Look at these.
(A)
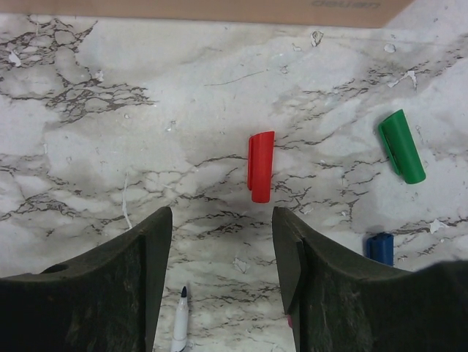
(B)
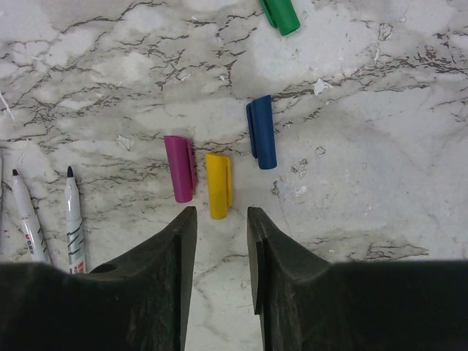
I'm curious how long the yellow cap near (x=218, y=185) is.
4.1 centimeters.
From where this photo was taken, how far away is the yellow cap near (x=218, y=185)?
17.5 centimeters.
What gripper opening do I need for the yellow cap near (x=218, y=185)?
1.5 centimeters.
